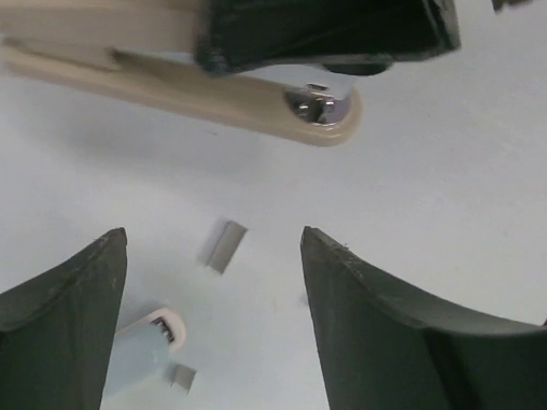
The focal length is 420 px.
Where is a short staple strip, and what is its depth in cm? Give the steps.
Position in the image: (222, 244)
Opposite edges: (215, 269), (237, 224)
Apparent span = √((237 − 215)² + (269 − 224)²) = 50 px
Actual span ≈ 3.4 cm
Distance from the camera = focal length × actual span ÷ apparent span = 420 × 3.4 ÷ 50 = 28.6 cm
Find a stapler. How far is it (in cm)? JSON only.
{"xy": [138, 43], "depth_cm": 14.3}
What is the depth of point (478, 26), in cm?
25.3
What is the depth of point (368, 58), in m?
0.112
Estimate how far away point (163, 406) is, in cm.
29.0
